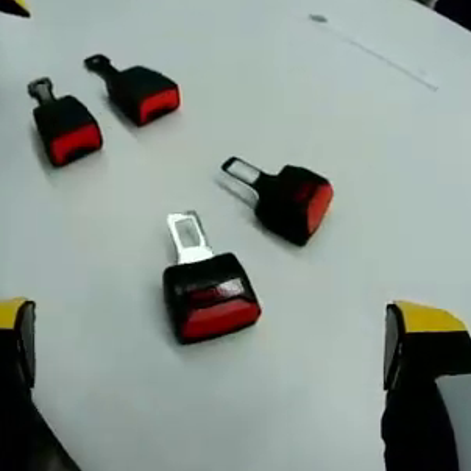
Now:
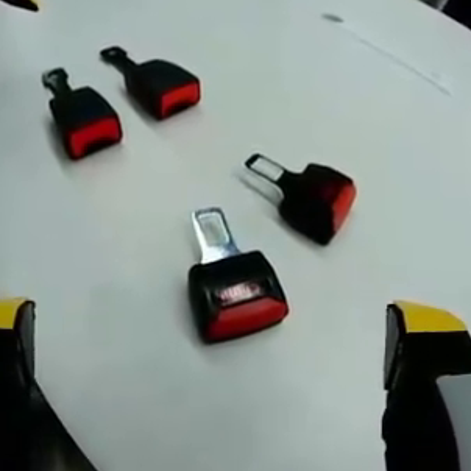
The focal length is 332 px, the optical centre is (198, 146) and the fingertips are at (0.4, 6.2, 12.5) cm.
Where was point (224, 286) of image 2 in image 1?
[198, 288]
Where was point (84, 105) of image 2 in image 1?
[66, 113]
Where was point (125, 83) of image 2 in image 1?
[107, 90]
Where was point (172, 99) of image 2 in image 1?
[151, 105]
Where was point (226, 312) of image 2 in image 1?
[199, 313]
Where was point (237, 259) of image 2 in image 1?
[210, 261]
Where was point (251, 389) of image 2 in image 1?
[229, 389]
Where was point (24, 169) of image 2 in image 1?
[11, 176]
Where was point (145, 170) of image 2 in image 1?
[125, 176]
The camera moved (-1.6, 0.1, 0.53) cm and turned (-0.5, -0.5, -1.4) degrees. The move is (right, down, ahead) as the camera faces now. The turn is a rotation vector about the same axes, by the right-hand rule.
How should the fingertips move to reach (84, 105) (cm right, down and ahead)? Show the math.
Match in image 1: (66, 113)
Lens distortion: too large to triangulate
Depth ≈ 27.8 cm
Right of the camera ≈ -9.9 cm
Down from the camera ≈ -3.6 cm
Offset = (right, down, depth) - fingertips = (-9.9, -3.6, 27.8) - (0.4, 6.2, 12.5) = (-10.3, -9.8, 15.3) cm
Between the fingers? no
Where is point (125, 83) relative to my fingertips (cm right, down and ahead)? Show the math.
Match in image 1: (107, 90)
Lens distortion: too large to triangulate
Depth ≈ 33.5 cm
Right of the camera ≈ -7.5 cm
Down from the camera ≈ -6.5 cm
Offset = (right, down, depth) - fingertips = (-7.5, -6.5, 33.5) - (0.4, 6.2, 12.5) = (-7.9, -12.7, 21.0) cm
Between the fingers? no
